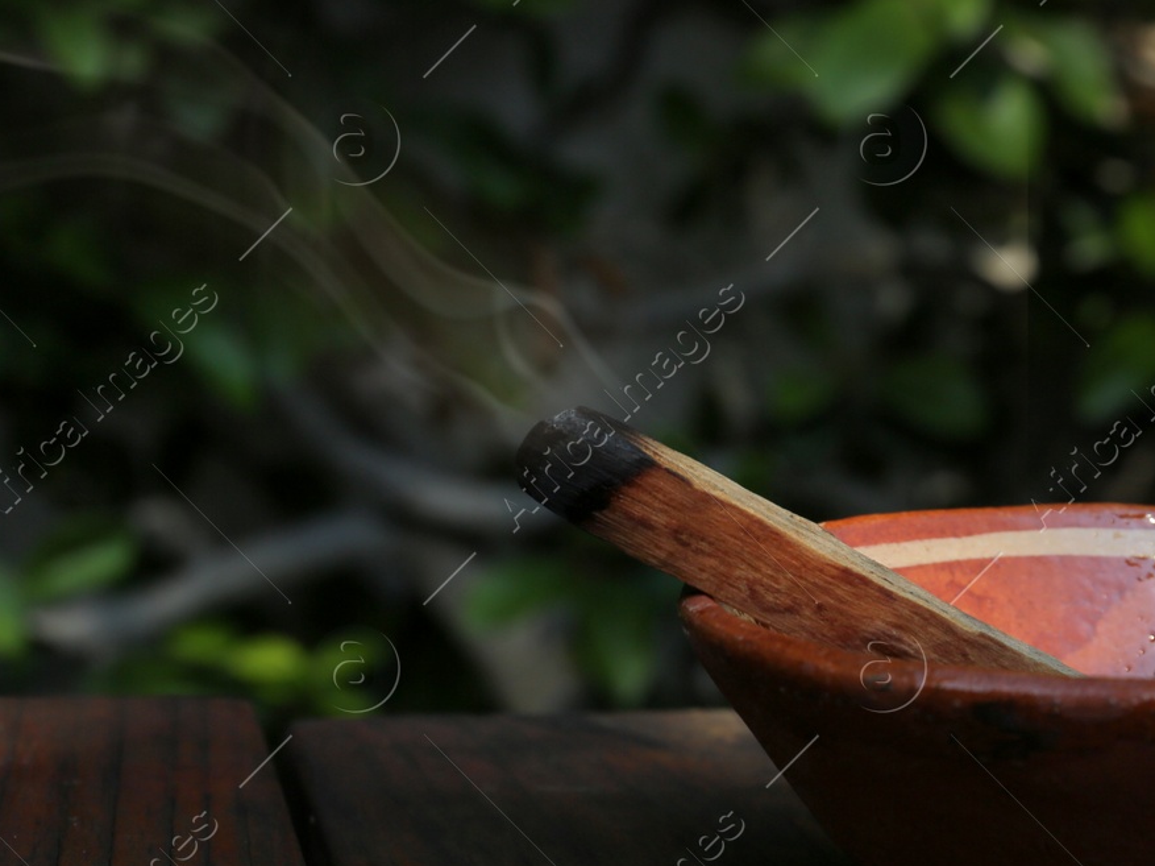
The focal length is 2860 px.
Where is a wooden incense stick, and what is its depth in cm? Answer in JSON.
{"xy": [748, 548], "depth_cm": 45.9}
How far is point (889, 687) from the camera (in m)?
0.426
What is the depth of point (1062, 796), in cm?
42.4
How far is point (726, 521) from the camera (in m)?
0.458
